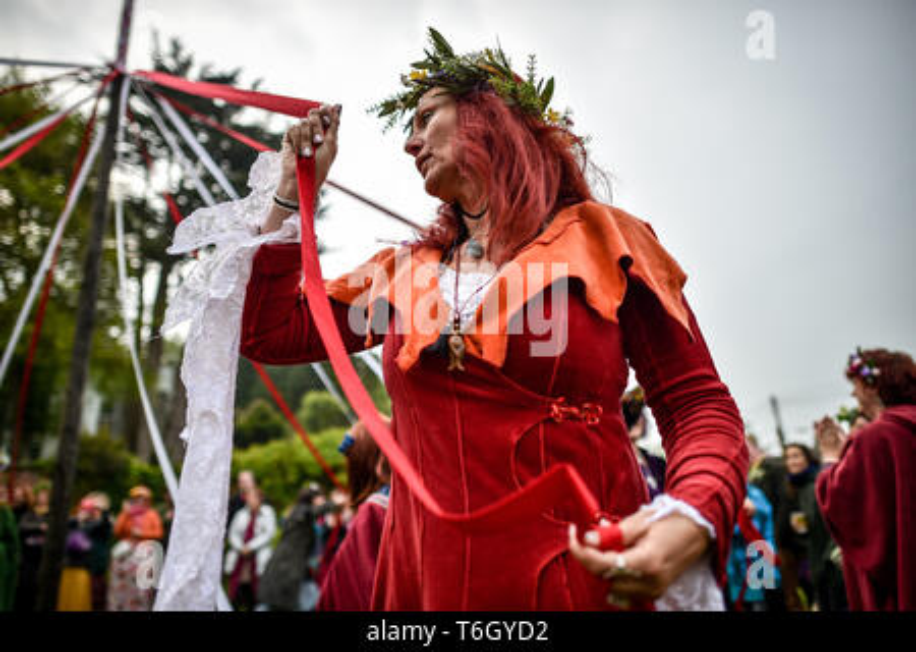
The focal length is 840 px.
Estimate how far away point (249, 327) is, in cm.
121.1
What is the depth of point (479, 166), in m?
1.234
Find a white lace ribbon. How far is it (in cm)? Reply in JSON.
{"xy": [212, 377], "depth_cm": 113.4}
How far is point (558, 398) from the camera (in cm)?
104.6
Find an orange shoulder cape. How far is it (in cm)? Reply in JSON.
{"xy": [522, 280], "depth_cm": 106.9}
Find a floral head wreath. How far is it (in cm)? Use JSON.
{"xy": [473, 80], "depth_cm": 129.5}
